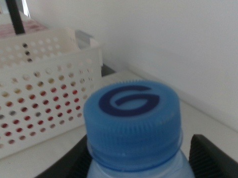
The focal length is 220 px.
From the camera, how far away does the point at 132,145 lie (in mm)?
83

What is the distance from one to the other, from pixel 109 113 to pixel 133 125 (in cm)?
1.1

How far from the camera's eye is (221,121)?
0.380m

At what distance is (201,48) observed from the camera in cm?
36.6

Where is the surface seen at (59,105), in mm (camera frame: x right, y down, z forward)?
(-93, 25, 359)

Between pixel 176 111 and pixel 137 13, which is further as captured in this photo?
pixel 137 13

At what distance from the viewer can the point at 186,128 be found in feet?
1.213

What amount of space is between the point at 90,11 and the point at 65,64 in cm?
38.6

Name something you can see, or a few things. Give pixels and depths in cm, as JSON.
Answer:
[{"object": "blue cap", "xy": [132, 121], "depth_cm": 8.9}]

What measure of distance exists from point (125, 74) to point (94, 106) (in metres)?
0.490

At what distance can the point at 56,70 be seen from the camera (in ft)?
1.085

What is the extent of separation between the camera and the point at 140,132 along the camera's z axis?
0.279 feet

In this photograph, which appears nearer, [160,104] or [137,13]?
[160,104]

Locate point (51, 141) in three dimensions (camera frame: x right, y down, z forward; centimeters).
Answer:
(-11.1, 8.7, 37.7)

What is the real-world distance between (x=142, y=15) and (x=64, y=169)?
0.441 meters

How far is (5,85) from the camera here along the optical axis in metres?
0.304

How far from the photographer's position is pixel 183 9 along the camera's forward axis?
0.372 metres

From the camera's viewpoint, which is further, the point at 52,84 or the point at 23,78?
the point at 52,84
